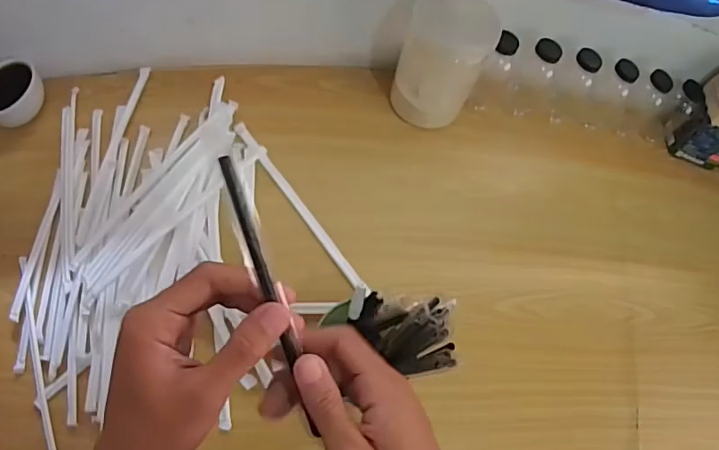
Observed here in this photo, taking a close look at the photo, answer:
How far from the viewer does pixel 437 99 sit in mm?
625

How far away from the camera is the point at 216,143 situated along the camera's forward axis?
23.69 inches

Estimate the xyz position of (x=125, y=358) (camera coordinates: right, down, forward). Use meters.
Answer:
(-0.123, 0.067, 0.262)

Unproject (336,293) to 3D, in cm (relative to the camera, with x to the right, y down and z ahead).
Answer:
(-2.5, 7.3, 58.3)

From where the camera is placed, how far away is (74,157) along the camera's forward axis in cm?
59.5

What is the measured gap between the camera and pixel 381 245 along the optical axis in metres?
0.608

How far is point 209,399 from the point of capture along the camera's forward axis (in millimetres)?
262

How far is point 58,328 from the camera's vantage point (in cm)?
52.7

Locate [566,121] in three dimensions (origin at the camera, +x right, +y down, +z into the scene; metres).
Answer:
(0.284, -0.154, 0.711)

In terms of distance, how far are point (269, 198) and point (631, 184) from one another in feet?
1.572

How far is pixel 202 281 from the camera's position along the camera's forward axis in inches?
10.93

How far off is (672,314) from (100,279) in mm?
695

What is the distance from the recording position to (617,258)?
641 millimetres

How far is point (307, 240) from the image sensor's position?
1.966 feet
